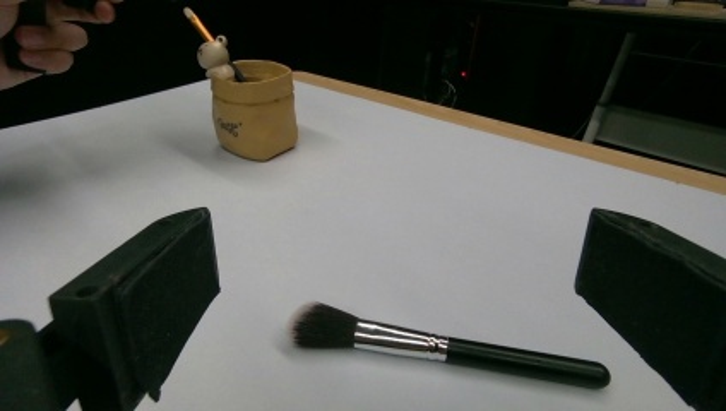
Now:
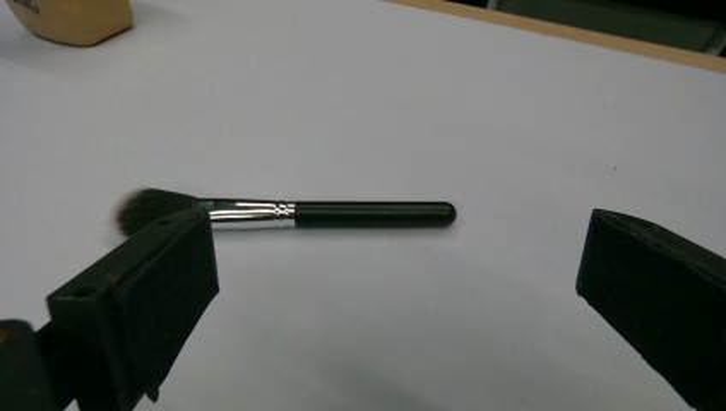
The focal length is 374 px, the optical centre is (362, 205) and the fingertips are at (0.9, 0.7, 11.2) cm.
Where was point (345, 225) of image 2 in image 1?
[495, 369]
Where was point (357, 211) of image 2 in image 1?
[508, 358]
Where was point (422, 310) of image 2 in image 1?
out of view
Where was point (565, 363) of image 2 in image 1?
out of view
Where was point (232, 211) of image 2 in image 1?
[389, 337]
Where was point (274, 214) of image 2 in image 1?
[428, 347]
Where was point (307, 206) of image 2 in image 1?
[459, 344]
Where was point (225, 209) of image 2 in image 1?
[382, 335]
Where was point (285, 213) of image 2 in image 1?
[438, 348]
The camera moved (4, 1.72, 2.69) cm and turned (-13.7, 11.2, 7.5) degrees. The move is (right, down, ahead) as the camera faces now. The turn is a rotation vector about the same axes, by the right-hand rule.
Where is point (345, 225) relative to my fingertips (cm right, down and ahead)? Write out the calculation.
In image 1: (495, 369)
Lens distortion: small
With the camera's turn undone = (495, 369) rotated by (13.7, -11.2, -7.5) degrees = (423, 254)
Shift in x = 423 − 345 = 78 px
Pixels from centre = 423 − 362 = 61 px
Depth = (focal length × move right − pixels from centre × move ahead) / shift = (374 × 4 − 61 × 2.69) / 78 = (1496 − 164.09) / 78 = 1331.91 / 78 = 17.1 cm
Right of the camera = (x − centre x) × depth / focal length = (345 − 362) × 17.1 / 374 = -0.8 cm
Down from the camera = (y − centre y) × depth / focal length = (225 − 205) × 17.1 / 374 = 0.9 cm
Offset = (right, down, depth) − fingertips = (-0.8, 0.9, 17.1) − (0.9, 0.7, 11.2) = (-1.7, 0.2, 5.9) cm
Between the fingers? no
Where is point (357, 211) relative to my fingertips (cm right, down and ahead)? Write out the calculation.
In image 1: (508, 358)
Lens distortion: small
With the camera's turn undone = (508, 358) rotated by (13.7, -11.2, -7.5) degrees = (434, 243)
Shift in x = 434 − 357 = 77 px
Pixels from centre = 434 − 362 = 72 px
Depth = (focal length × move right − pixels from centre × move ahead) / shift = (374 × 4 − 72 × 2.69) / 77 = (1496 − 193.68) / 77 = 1302.32 / 77 = 16.9 cm
Right of the camera = (x − centre x) × depth / focal length = (357 − 362) × 16.9 / 374 = -0.2 cm
Down from the camera = (y − centre y) × depth / focal length = (211 − 205) × 16.9 / 374 = 0.3 cm
Offset = (right, down, depth) − fingertips = (-0.2, 0.3, 16.9) − (0.9, 0.7, 11.2) = (-1.1, -0.4, 5.7) cm
Between the fingers? no
